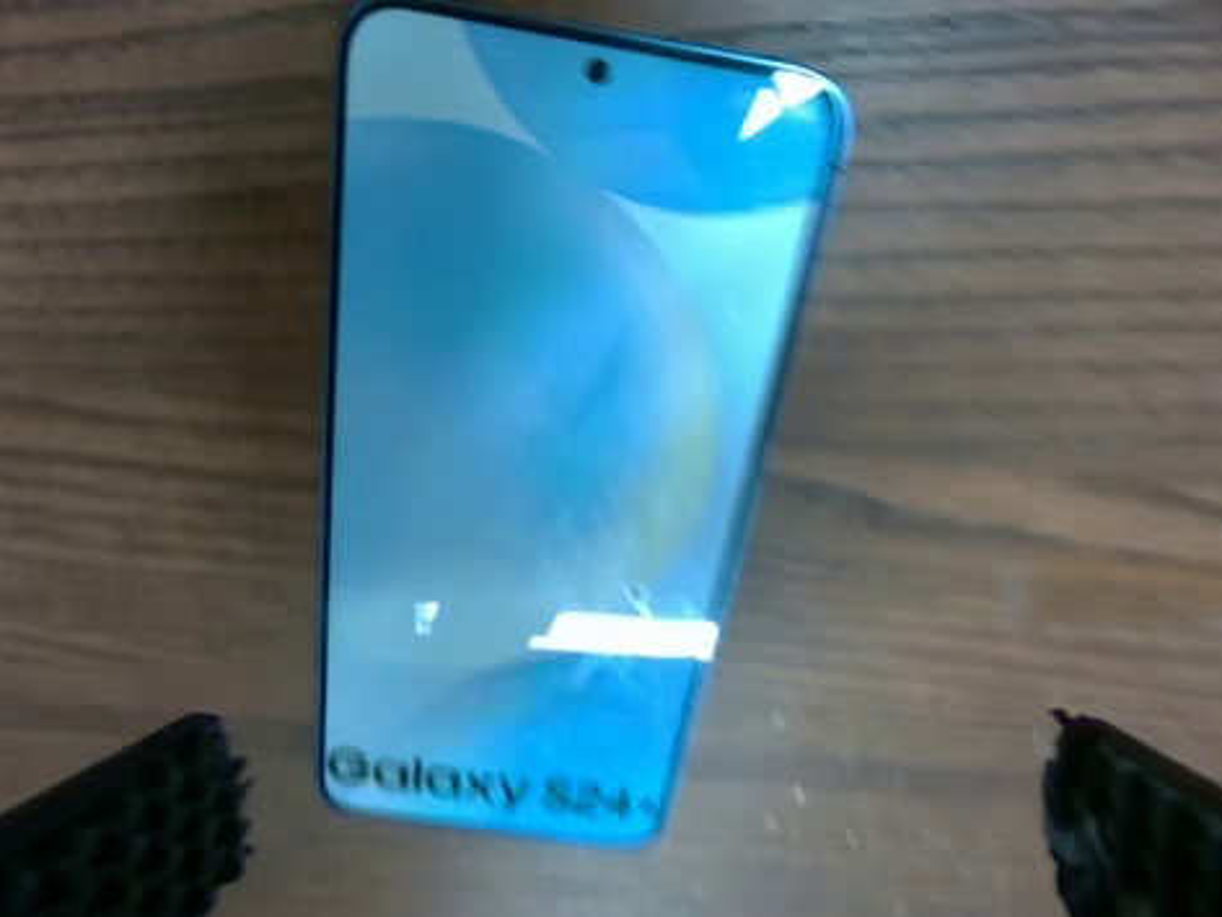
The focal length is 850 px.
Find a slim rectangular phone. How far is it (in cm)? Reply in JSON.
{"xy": [586, 172], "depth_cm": 12.5}
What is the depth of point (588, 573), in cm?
15.5
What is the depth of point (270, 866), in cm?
19.9
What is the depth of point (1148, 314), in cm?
14.4
